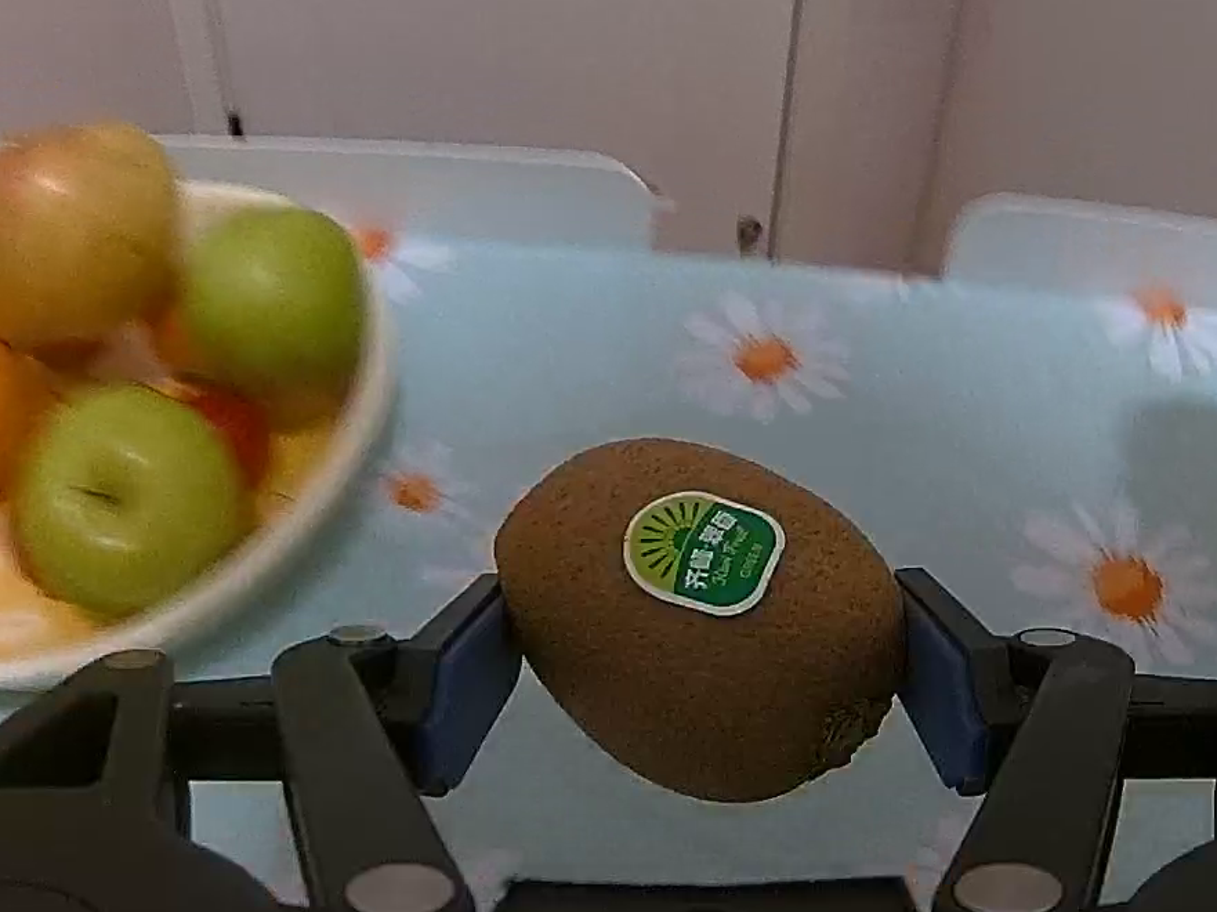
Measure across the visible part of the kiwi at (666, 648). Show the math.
Real size ≈ 4.3 cm
Edge pixels: (589, 734), (809, 493)
Apparent size = √((809 − 589)² + (734 − 493)²) = 326 px
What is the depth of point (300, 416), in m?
0.27
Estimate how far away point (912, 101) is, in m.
1.26
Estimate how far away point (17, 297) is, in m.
0.23
